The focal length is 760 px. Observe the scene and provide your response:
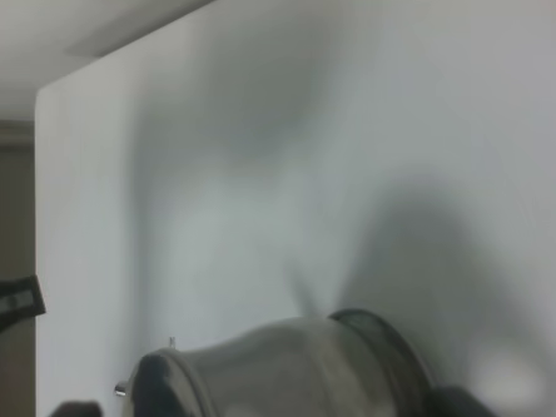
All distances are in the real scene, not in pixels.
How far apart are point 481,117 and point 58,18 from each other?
33.2 centimetres

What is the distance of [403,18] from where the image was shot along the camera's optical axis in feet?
0.997

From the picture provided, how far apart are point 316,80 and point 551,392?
6.85 inches

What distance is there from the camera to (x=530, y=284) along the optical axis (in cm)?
25.1

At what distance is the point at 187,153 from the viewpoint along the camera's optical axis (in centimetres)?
47.2

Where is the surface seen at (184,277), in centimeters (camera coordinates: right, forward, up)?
(-5.8, 47.4, -4.3)

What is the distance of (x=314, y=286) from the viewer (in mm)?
353

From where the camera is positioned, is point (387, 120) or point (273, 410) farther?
point (387, 120)

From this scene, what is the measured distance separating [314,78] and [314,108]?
14 millimetres

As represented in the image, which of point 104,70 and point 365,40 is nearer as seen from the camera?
point 365,40

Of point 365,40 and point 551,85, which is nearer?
point 551,85

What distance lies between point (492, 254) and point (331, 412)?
0.077 meters

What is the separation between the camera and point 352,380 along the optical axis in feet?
0.844

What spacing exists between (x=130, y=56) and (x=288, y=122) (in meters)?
0.216

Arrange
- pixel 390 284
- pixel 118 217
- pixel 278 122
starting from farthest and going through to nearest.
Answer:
1. pixel 118 217
2. pixel 278 122
3. pixel 390 284

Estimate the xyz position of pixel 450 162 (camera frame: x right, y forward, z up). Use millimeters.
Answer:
(62, 282, 17)

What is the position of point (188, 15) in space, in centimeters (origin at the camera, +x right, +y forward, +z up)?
(-5.5, 47.0, 11.8)

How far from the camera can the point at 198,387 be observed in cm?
23.4

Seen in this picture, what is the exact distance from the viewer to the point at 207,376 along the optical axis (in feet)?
0.789

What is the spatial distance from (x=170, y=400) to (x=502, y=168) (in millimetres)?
133

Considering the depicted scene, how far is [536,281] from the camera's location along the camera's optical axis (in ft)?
0.817

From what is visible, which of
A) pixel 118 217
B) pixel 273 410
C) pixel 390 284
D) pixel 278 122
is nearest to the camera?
pixel 273 410

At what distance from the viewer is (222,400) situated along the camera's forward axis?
9.25 inches
